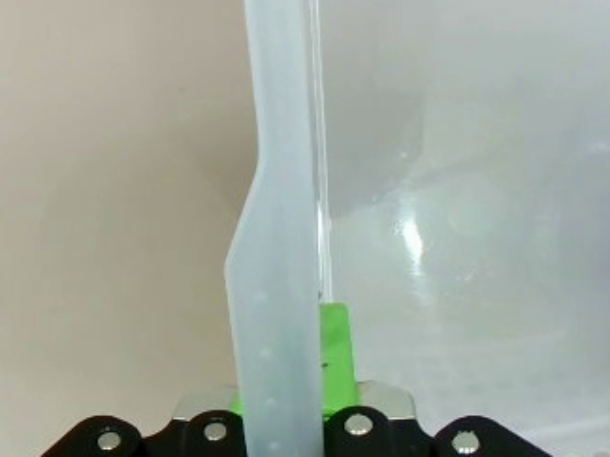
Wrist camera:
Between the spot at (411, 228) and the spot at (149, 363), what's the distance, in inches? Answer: 5.7 in
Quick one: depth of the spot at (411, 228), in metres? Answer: 0.238 m
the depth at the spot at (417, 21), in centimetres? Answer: 20.3 cm
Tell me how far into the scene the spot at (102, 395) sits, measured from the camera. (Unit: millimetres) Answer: 325 mm
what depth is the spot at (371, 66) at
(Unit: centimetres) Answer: 21.1 cm
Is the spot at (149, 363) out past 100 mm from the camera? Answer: yep
